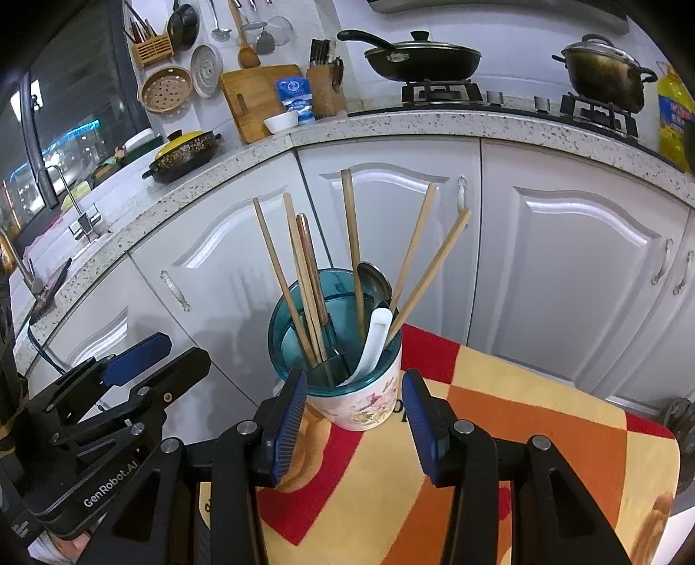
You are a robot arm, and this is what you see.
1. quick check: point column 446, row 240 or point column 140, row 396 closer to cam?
point column 140, row 396
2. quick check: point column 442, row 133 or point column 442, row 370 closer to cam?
point column 442, row 370
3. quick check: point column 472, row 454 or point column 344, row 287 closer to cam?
point column 472, row 454
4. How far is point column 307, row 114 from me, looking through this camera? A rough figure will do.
~723 millimetres
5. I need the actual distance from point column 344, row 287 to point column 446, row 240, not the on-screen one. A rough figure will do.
~123 millimetres
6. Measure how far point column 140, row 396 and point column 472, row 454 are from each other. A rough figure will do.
~135 millimetres
